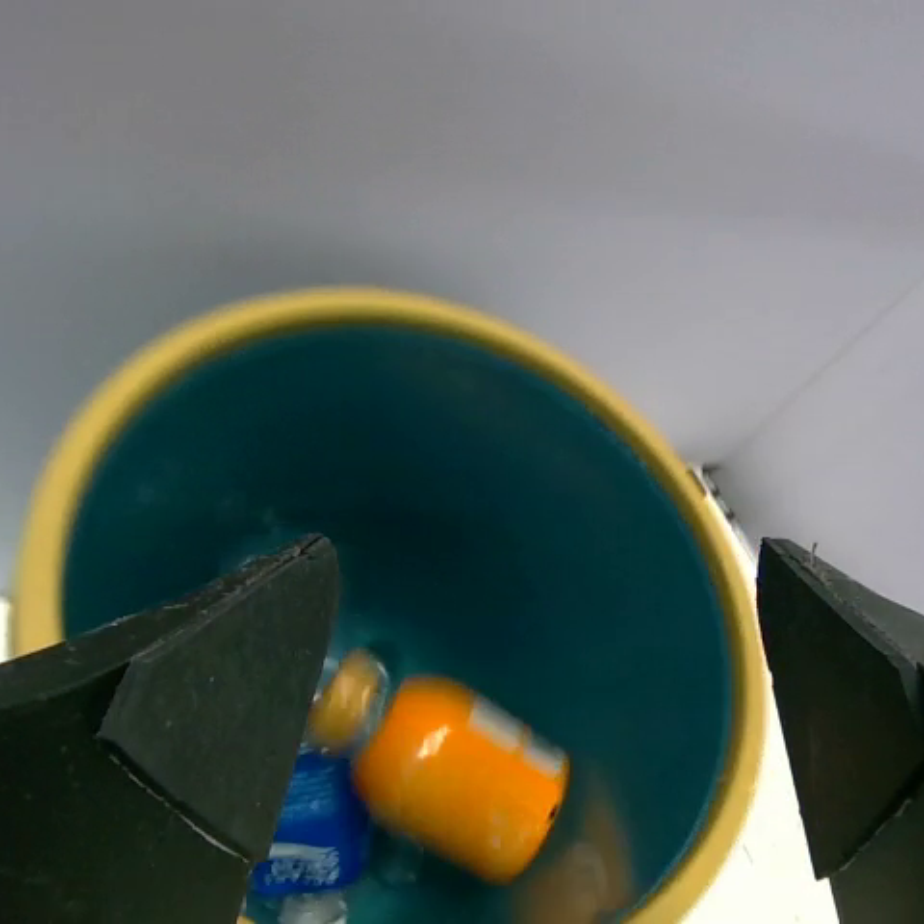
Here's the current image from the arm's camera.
Prompt: Tell me how much farther the gripper must advance to line up with the orange bottle. Reply in plain English.
Response: 0.8 cm along the approach axis.

Prompt: Tell me how much farther the gripper must advance to line up with the bin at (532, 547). Reply in plain English.
Response: 12.7 cm along the approach axis.

Prompt: Need the left-right offset of the orange bottle wrt the fingertips. Reply in plain English.
Response: That's 3.9 cm to the left.

Prompt: Looking at the image, how far left or right of the fingertips is the bin? Reply in plain English.
Response: It comes to 1.5 cm to the left.

